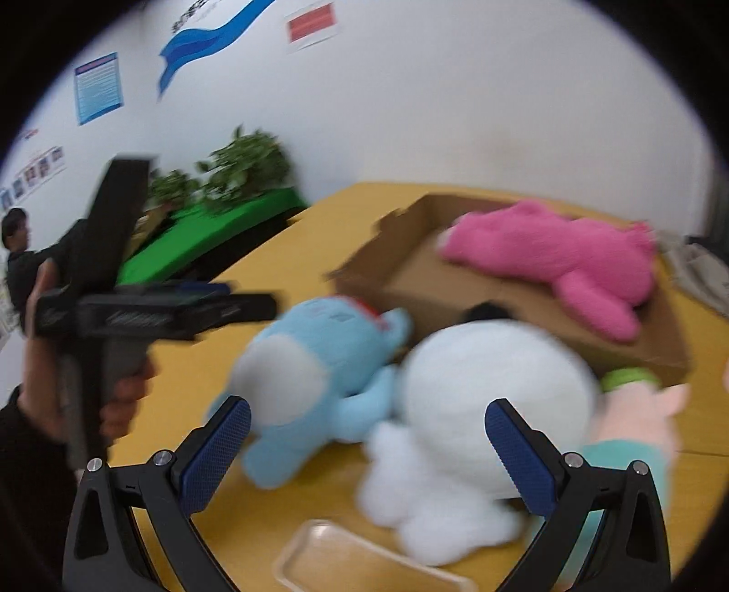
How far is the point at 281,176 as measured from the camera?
44.19 inches

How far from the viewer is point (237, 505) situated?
0.208 metres

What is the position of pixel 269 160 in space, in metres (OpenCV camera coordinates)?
(-0.412, -0.653, 1.015)

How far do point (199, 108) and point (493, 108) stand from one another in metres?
1.571

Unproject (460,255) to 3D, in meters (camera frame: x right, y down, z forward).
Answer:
(0.147, -0.093, 0.418)

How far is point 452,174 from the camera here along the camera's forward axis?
829 millimetres

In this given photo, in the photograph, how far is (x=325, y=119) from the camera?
2.937ft

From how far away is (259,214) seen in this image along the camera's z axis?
3.582ft

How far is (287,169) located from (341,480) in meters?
1.250

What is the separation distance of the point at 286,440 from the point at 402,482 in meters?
0.092

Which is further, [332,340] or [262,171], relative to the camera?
[262,171]

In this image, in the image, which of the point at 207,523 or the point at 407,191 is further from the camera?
the point at 407,191

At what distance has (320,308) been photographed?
24.2 centimetres

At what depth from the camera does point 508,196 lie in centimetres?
71.3

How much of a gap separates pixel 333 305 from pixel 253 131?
52.03 inches

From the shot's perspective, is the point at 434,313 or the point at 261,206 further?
the point at 261,206

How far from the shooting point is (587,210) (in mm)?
609
